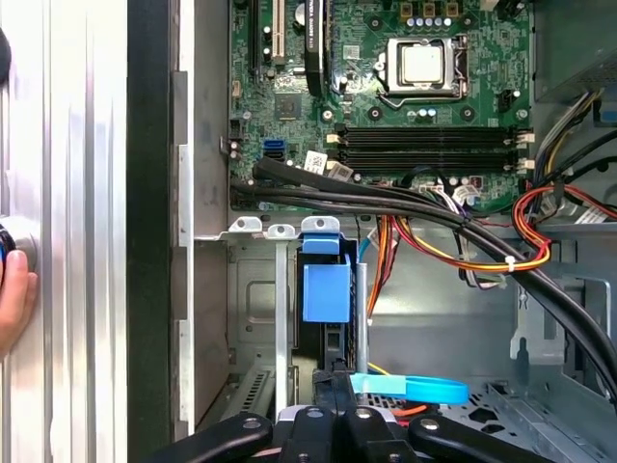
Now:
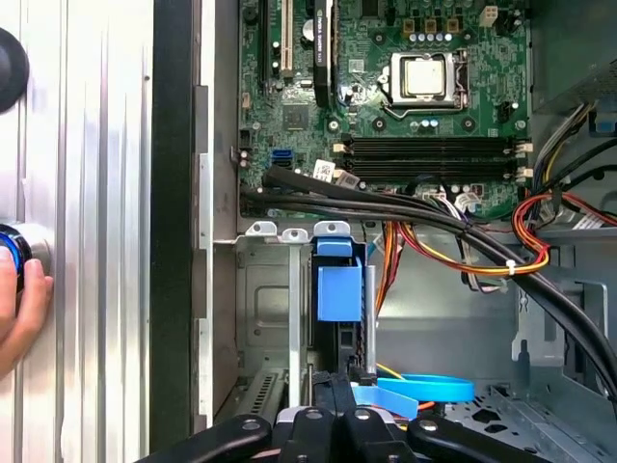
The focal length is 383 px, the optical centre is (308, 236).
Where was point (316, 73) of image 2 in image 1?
[308, 60]
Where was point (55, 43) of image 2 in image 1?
[37, 29]
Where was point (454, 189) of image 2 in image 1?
[452, 181]
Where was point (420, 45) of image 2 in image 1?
[418, 31]
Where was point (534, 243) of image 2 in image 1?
[535, 238]
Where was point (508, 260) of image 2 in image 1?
[507, 257]
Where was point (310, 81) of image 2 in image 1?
[303, 68]
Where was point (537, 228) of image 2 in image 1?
[538, 221]
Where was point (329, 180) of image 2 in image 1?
[321, 172]
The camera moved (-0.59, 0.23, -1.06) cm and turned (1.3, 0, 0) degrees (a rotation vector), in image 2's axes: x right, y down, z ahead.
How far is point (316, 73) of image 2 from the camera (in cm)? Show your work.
Match in image 1: (308, 60)
Lens distortion: small
With the camera's turn undone = (308, 60) rotated by (-1.3, 0, 0) degrees = (308, 70)
Shift in x = 308 - 316 = -8 px, too small to triangulate
Depth ~ 26.3 cm
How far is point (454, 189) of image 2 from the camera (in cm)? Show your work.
Match in image 1: (452, 181)
Lens distortion: small
With the camera's turn undone = (452, 181) rotated by (-1.3, 0, 0) degrees = (452, 190)
Shift in x = 452 - 454 = -2 px, too small to triangulate
Depth ~ 31.1 cm
